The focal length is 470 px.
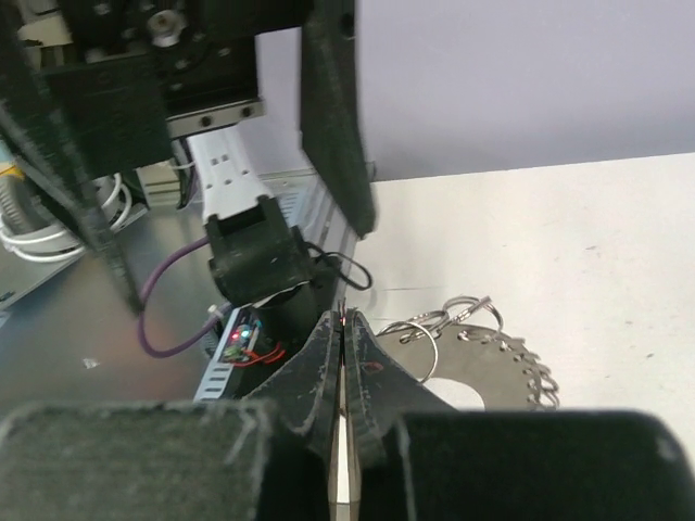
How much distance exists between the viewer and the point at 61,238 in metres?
0.62

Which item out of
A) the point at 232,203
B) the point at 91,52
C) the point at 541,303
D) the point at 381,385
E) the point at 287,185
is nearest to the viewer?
the point at 381,385

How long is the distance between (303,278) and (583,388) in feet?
0.79

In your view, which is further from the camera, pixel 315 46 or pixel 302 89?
pixel 302 89

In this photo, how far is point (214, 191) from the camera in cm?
40.6

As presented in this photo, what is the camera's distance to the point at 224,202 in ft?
1.32

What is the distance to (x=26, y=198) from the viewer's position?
0.69 meters

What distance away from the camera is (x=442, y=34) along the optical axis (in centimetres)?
56.1

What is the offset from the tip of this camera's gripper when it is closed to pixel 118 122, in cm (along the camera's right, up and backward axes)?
(-9.0, 7.4, -3.7)

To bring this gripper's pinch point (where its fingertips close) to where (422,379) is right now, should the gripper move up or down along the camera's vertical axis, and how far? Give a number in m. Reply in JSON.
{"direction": "down", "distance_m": 0.083}

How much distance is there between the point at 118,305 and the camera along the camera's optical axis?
1.915ft

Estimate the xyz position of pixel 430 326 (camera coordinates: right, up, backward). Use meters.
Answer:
(0.078, -0.062, -0.442)

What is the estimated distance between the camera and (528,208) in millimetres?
538

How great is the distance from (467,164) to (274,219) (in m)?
0.37

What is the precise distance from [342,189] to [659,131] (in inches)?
22.21

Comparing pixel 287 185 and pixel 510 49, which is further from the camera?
pixel 287 185

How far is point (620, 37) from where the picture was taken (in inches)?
20.66

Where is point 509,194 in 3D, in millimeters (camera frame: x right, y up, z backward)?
(196, 79, -566)

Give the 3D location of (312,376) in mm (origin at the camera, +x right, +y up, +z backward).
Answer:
(-7, -22, -91)

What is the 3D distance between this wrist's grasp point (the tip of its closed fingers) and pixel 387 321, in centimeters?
31.8

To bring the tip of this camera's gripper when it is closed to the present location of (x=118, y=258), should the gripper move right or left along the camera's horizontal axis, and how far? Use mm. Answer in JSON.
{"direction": "left", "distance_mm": 76}

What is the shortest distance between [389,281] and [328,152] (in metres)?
0.31

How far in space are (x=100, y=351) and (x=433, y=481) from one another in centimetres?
58.1

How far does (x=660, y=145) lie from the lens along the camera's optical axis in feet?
1.94

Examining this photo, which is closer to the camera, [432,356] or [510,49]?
[432,356]

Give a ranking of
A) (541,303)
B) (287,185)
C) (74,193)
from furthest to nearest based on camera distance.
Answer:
1. (287,185)
2. (541,303)
3. (74,193)

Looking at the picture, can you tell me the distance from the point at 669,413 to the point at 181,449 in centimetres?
40.6
